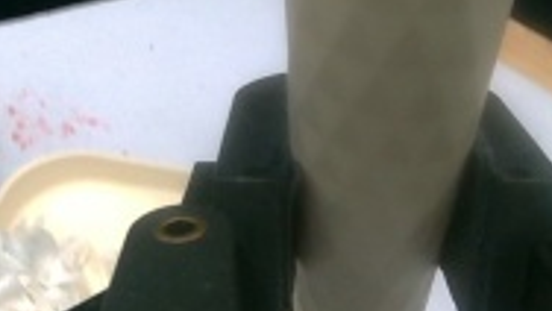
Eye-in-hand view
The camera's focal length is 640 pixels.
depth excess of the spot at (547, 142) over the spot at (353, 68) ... 0.319 metres.
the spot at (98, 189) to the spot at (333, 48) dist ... 0.275 metres.
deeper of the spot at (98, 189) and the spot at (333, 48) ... The spot at (98, 189).
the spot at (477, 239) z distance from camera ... 0.079 metres.
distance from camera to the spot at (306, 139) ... 0.079 metres.
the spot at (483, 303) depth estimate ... 0.080 metres.
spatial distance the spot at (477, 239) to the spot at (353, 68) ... 0.028 metres.
